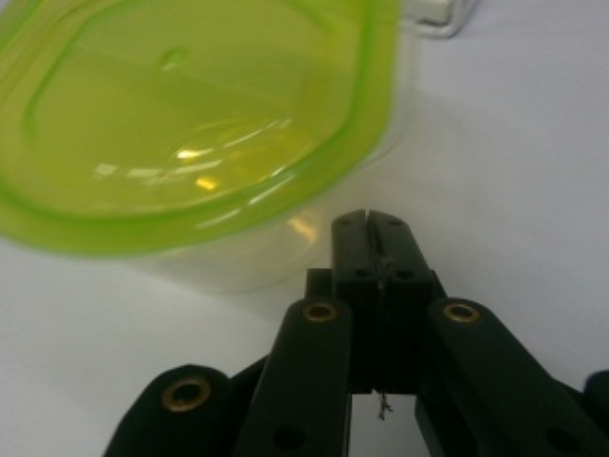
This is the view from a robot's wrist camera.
closer to viewer the spot at 164,433 vs the spot at 379,120: the spot at 164,433
the lime-green lid at 170,124 observed depth: 16.0 cm
sensor-to-spot at 120,96 distance: 17.5 cm
